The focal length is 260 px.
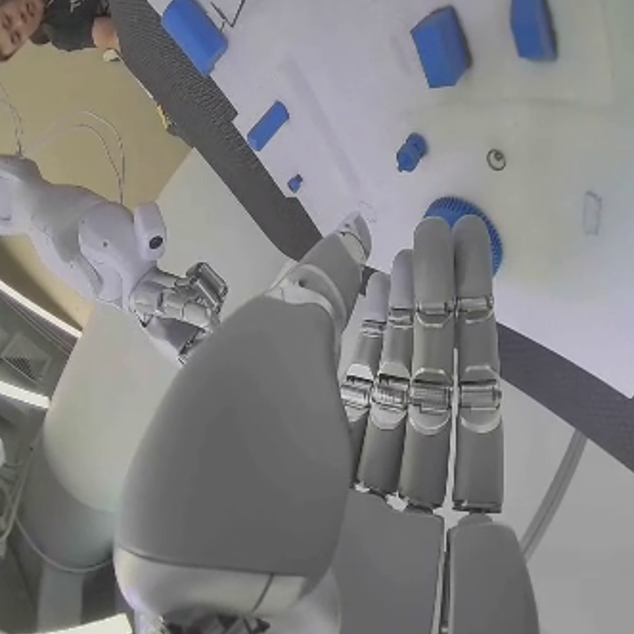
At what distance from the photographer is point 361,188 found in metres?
0.226

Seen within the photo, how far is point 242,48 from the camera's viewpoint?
17.5cm

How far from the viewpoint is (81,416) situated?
89.9cm

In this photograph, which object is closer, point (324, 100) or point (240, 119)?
point (324, 100)

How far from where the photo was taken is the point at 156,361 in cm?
104.0

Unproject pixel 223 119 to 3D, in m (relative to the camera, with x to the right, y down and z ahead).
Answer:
(-0.140, -0.244, 0.342)

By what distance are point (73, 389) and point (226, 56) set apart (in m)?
1.344

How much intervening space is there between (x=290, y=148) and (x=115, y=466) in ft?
4.808

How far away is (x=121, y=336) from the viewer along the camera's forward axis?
0.947m

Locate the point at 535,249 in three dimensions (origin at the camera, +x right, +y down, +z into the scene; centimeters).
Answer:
(13.0, -3.4, 12.2)

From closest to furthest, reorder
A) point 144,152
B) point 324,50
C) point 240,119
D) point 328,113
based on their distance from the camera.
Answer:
point 324,50 < point 328,113 < point 240,119 < point 144,152

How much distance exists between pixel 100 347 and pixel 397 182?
1270 mm

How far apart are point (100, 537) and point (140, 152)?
2.003 m

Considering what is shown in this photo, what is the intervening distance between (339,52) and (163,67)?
386 mm

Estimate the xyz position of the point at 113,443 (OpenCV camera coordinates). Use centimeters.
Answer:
(-100.6, 49.1, 98.8)

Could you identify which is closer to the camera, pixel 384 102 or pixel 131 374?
pixel 384 102

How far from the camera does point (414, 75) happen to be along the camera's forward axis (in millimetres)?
105

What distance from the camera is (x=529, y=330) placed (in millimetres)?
174

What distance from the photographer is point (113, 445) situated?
0.988m

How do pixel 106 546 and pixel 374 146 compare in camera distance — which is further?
pixel 106 546

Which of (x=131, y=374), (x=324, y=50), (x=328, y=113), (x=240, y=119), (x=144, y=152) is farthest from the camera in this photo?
(x=144, y=152)

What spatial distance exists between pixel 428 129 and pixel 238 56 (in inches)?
7.01

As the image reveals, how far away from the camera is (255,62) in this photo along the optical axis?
18.1 cm
